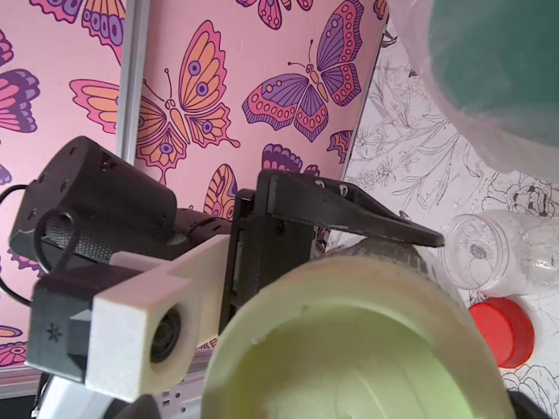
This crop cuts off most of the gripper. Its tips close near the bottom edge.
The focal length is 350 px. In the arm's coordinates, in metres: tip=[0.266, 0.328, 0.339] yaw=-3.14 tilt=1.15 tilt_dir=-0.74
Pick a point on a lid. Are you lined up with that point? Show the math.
Lid: at (502, 321)
Going straight down, the gripper lands at: (329, 415)
Gap right in the picture: about -0.143 m (as if seen from straight overhead; perspective puts the point's pixel right of the landing spot)
Gap up in the picture: about 0.006 m
Picture right, in the arm's axes = (cos(yaw), sin(yaw)) = (cos(-3.14), sin(-3.14)) = (-1.000, -0.002)
Picture up, in the arm's axes = (-sin(yaw), cos(yaw)) = (0.002, -1.000)
Move = gap right * picture right + gap up * picture up = -0.143 * (-1.000, -0.002) + 0.006 * (0.002, -1.000) = (0.143, -0.006) m
New position = tip + move = (0.266, 0.328) + (0.143, -0.006) = (0.409, 0.322) m
Length of the move = sqrt(0.143^2 + (-0.006)^2) = 0.143 m
Lined up (within 0.02 m)? 0.143 >= 0.02, so no
